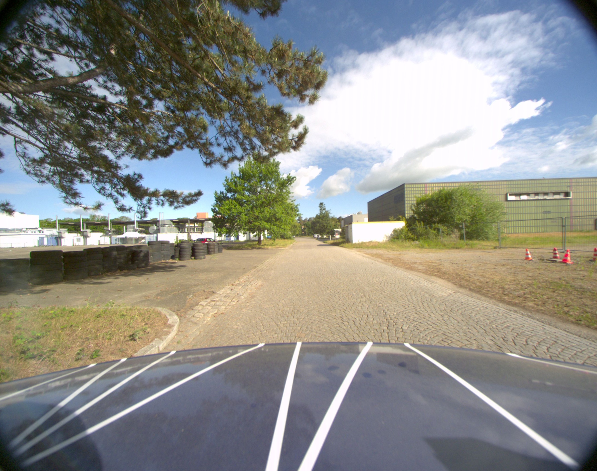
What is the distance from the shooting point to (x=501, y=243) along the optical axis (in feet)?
57.3

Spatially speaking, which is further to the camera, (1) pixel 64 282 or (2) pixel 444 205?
(2) pixel 444 205

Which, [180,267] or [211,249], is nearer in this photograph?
[180,267]

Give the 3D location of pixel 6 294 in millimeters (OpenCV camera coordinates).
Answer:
(-8684, 1668, 6215)

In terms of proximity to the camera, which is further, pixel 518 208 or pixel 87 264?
pixel 518 208

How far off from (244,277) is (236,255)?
9716mm

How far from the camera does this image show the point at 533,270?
290 inches

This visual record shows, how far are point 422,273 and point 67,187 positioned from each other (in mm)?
10922

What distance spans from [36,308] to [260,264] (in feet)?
26.1

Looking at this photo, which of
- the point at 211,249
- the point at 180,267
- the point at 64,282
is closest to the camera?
the point at 64,282

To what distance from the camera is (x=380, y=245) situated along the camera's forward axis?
2098 centimetres

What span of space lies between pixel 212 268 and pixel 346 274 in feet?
21.8

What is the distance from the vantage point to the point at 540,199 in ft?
124

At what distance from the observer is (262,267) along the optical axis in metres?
11.0

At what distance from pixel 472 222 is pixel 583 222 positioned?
107 ft

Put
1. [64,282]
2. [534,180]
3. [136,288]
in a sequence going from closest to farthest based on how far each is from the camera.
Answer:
[136,288]
[64,282]
[534,180]

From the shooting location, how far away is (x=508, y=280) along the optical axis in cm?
638

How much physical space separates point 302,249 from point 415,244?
11080mm

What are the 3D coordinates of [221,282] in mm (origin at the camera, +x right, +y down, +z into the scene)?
(-2753, 1562, 7397)

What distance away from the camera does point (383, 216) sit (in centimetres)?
4969

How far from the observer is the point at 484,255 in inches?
462

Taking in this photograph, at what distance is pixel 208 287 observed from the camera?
6.61 m

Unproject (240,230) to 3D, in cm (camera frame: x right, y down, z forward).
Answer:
(-776, -98, 2764)
